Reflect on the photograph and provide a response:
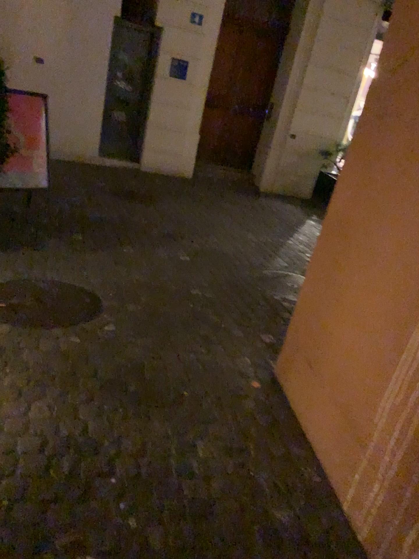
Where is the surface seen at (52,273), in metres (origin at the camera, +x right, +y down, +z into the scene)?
(-1.10, 0.00, 3.28)

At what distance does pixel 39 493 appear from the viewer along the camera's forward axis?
1.57 meters

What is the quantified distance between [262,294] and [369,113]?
1.92 meters

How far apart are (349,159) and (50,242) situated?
2654 mm

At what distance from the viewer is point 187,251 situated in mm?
4371

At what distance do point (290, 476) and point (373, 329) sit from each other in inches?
27.1

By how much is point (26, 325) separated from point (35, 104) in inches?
71.8

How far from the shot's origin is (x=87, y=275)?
3355 mm

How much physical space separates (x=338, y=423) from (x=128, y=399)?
92 centimetres

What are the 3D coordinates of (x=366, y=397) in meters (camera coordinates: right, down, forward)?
(0.59, 0.46, 1.73)

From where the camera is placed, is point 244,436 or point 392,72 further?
point 244,436

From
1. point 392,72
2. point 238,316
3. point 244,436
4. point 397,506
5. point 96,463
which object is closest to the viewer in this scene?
point 397,506

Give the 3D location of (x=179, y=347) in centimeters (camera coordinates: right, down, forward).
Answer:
(-17, 42, 265)

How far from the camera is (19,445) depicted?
1736 mm

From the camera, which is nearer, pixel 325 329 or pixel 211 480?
pixel 211 480

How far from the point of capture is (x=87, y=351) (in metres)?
2.40

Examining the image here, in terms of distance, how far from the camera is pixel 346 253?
6.59 ft

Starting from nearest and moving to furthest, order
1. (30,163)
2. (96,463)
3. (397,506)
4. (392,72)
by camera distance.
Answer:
(397,506)
(96,463)
(392,72)
(30,163)

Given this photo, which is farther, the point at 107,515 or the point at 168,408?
the point at 168,408

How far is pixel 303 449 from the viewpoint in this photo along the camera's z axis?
2057 millimetres

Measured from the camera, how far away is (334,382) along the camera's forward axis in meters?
1.97

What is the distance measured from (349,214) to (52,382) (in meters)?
1.52

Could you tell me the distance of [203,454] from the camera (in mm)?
1902
